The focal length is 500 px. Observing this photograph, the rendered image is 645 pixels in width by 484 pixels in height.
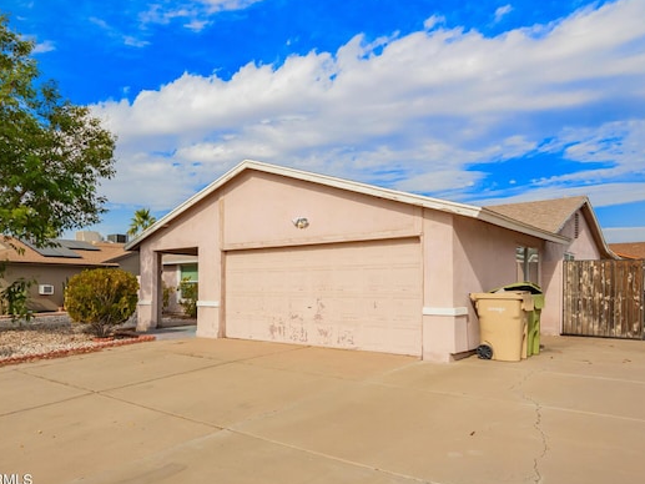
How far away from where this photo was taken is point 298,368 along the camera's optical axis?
352 inches

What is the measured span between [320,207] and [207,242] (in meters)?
4.29

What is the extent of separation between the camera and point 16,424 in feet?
20.2

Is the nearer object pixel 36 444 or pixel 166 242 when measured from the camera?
pixel 36 444

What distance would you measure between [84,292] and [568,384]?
38.2 feet

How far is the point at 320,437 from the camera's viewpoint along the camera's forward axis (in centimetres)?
531

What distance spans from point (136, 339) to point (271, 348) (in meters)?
4.10

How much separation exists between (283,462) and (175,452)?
116 centimetres

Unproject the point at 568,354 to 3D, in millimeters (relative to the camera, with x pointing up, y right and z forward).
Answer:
(-2352, 5121, 10127)

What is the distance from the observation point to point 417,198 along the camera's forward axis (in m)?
9.43

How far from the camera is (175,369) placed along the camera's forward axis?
9.25m

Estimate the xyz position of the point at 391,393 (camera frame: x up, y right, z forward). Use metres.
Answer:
(-2.15, 0.98, 7.02)

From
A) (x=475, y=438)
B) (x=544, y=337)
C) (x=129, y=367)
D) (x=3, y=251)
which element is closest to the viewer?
(x=475, y=438)

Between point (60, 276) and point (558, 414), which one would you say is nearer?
point (558, 414)

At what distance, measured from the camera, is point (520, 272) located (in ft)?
42.0

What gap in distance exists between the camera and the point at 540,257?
1389cm

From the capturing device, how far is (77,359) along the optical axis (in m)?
10.8

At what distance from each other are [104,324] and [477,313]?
1005 centimetres

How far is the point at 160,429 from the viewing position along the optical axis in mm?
5743

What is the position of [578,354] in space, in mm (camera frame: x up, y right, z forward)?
(-2359, 5345, 10149)

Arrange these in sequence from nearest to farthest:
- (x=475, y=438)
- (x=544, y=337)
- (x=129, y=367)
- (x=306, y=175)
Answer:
(x=475, y=438), (x=129, y=367), (x=306, y=175), (x=544, y=337)

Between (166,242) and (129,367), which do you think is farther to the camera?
(166,242)

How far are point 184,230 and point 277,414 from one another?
32.2 ft
